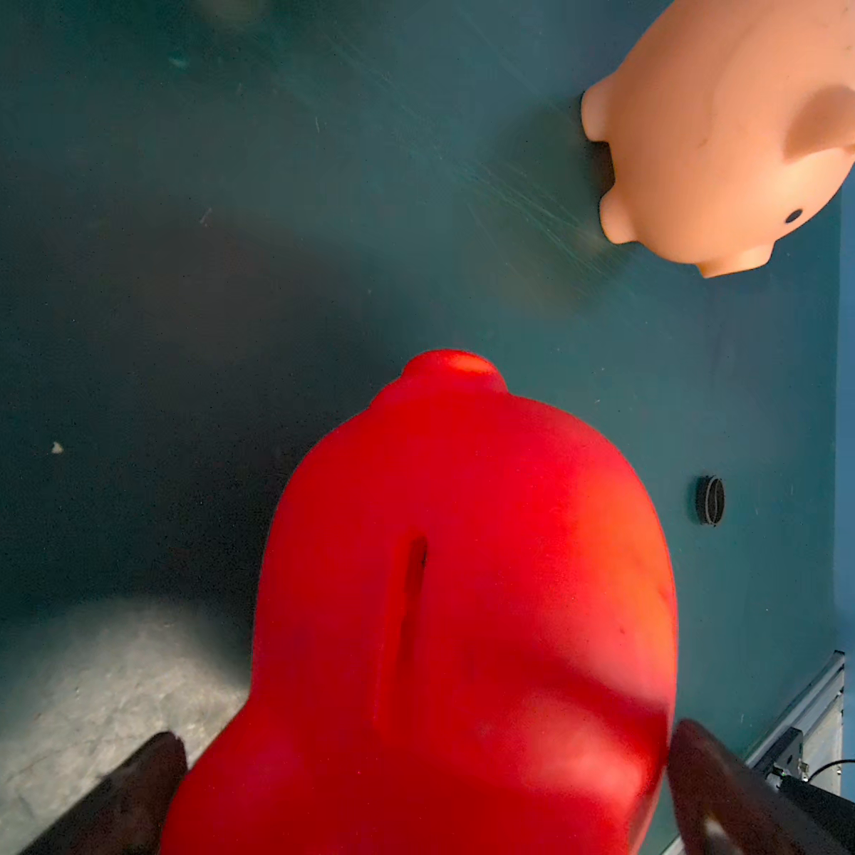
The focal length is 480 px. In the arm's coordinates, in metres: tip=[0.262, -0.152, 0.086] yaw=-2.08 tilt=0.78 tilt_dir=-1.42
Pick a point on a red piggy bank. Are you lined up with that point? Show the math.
Red piggy bank: pixel (455, 717)
Where the gripper would land, going straight down: (423, 712)
Offset right in the picture ≈ -0.008 m (measured parallel to the ground, though from here the point appears right of the landing spot)
Offset up in the picture ≈ 0.010 m
Picture right, in the arm's axes = (cos(yaw), sin(yaw)) = (cos(-2.08), sin(-2.08)) = (-0.487, -0.873)
Picture up, in the arm's axes = (-sin(yaw), cos(yaw)) = (0.873, -0.487)
Move = offset right × picture right + offset up × picture up = -0.008 × (-0.487, -0.873) + 0.010 × (0.873, -0.487) = (0.013, 0.002) m
New position = tip + move = (0.262, -0.152) + (0.013, 0.002) = (0.275, -0.150) m
Length of the move = √(0.013² + 0.002²) = 0.013 m
Lined up (within 0.02 m)? 0.013 < 0.02, so yes
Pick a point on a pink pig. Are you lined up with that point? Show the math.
Pink pig: pixel (736, 117)
Where the gripper would land, going straight down: (423, 712)
Offset right in the picture ≈ 0.161 m
Offset up in the picture ≈ 0.170 m
Picture right, in the arm's axes = (cos(yaw), sin(yaw)) = (cos(-2.08), sin(-2.08)) = (-0.487, -0.873)
Picture up, in the arm's axes = (-sin(yaw), cos(yaw)) = (0.873, -0.487)
Move = offset right × picture right + offset up × picture up = 0.161 × (-0.487, -0.873) + 0.170 × (0.873, -0.487) = (0.070, -0.223) m
New position = tip + move = (0.262, -0.152) + (0.070, -0.223) = (0.332, -0.375) m
Length of the move = √(0.070² + (-0.223)²) = 0.234 m
Lined up (within 0.02 m)? 0.234 ≥ 0.02, so no
